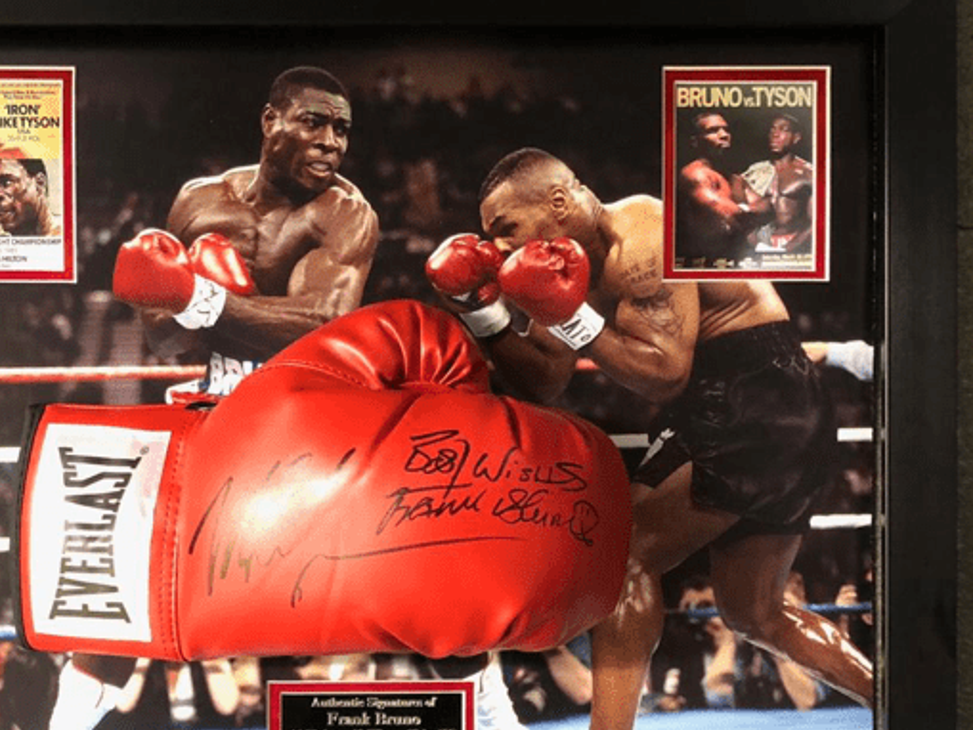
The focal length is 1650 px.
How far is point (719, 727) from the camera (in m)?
0.937
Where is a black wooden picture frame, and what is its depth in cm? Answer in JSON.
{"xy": [295, 2], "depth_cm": 91.0}
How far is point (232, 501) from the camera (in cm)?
84.6
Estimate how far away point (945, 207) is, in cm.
92.3
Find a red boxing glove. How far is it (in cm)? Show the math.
Pixel: (325, 507)
Edges: (21, 530), (624, 490)
Size in pixels = √((624 − 21)² + (530 − 490)²) = 604 px
Physical size ≈ 31.3 cm
Distance = focal length × physical size ÷ size in pixels = 1650 × 31.3 ÷ 604 = 85.5 cm
